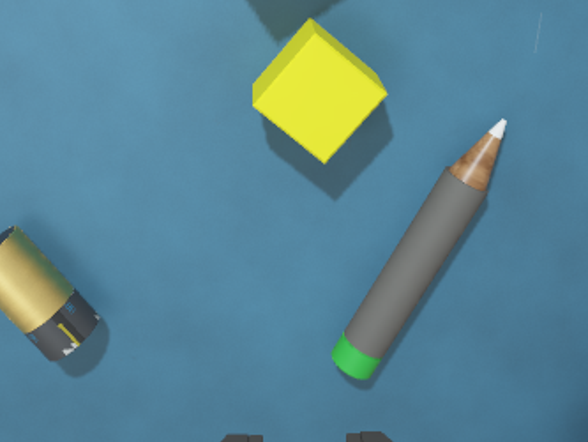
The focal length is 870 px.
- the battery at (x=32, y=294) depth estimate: 0.331 metres
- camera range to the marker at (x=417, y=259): 0.339 metres
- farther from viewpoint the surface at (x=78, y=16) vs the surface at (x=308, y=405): the surface at (x=308, y=405)
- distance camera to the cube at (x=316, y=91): 0.296 metres
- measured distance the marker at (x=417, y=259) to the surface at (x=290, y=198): 0.055 metres
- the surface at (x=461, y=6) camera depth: 0.320 metres
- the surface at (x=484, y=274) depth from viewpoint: 0.363 metres
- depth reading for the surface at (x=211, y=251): 0.354 metres
